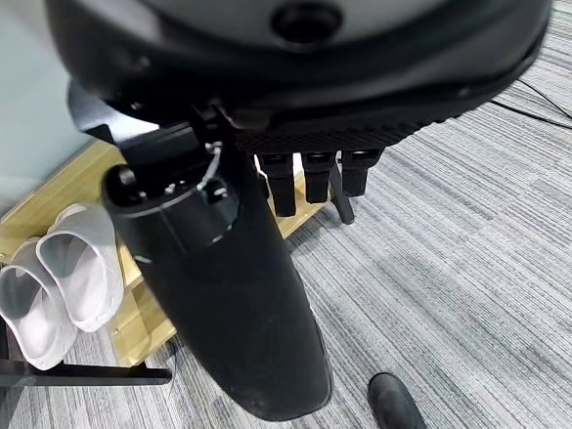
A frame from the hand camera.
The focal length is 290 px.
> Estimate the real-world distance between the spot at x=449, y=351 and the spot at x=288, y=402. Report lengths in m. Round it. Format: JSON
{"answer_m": 0.55}
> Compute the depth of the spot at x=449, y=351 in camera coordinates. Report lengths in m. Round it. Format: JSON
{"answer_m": 0.51}
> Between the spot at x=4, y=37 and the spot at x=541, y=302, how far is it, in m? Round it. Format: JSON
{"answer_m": 0.89}
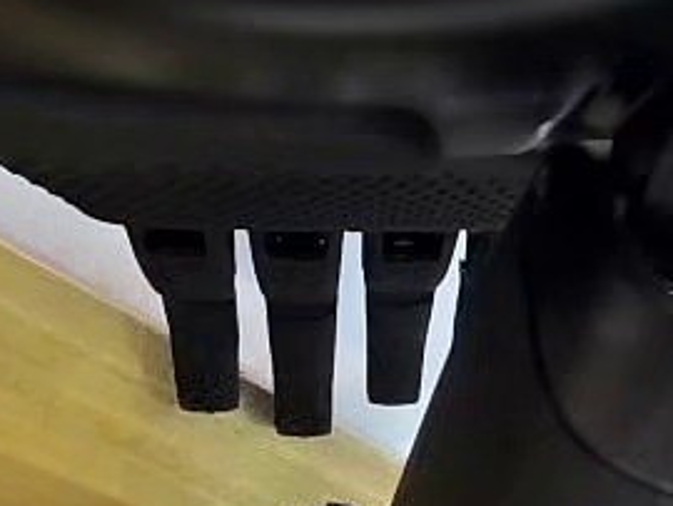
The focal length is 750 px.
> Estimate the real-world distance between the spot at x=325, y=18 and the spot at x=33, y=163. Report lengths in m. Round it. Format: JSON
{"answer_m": 0.03}
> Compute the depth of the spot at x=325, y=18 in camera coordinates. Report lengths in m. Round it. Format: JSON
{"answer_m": 0.05}
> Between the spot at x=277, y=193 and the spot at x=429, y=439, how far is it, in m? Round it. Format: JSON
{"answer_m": 0.03}
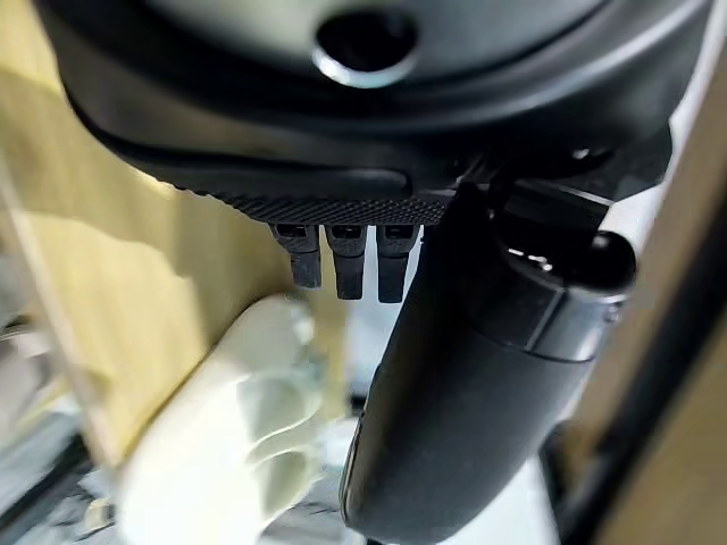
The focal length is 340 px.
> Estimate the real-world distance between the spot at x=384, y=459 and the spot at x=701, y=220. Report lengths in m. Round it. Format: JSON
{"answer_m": 0.32}
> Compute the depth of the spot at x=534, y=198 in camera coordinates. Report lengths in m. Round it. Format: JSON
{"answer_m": 0.06}
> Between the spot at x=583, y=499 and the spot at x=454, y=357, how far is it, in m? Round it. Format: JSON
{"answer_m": 0.43}
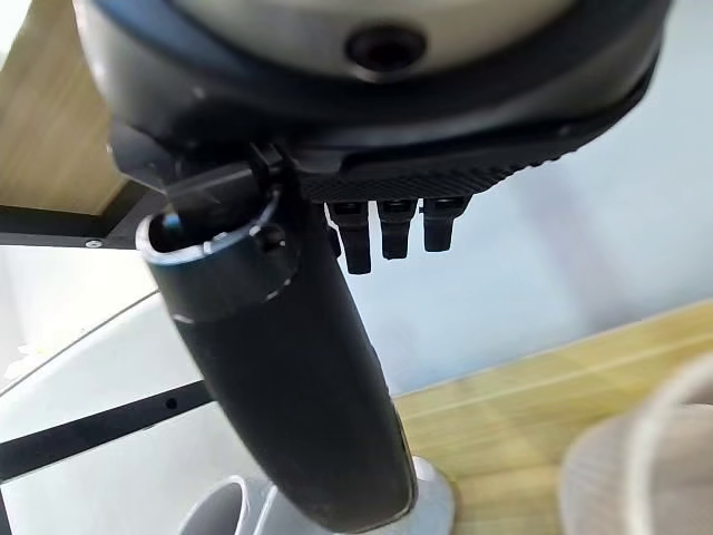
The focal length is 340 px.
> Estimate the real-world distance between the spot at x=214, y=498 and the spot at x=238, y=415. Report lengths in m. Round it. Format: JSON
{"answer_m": 0.27}
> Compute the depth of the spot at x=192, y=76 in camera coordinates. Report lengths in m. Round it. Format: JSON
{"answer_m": 0.04}
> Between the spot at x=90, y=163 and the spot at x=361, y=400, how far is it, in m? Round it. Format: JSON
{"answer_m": 0.26}
